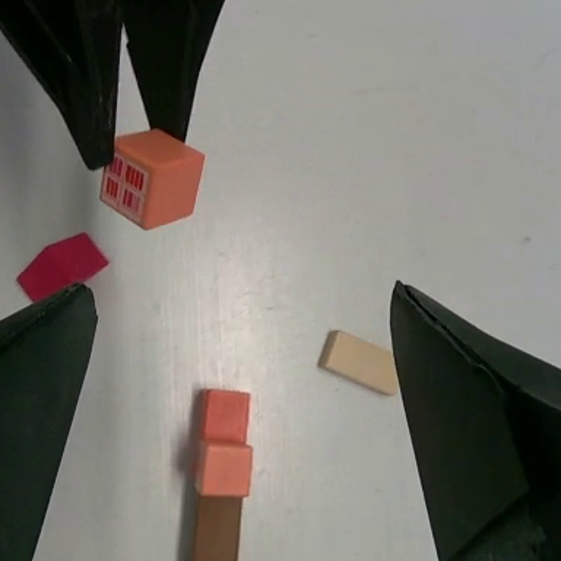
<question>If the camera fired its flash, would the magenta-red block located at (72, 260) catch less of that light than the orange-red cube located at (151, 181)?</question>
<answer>yes</answer>
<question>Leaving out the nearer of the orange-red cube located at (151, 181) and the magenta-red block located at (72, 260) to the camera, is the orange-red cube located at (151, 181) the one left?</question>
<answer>no</answer>
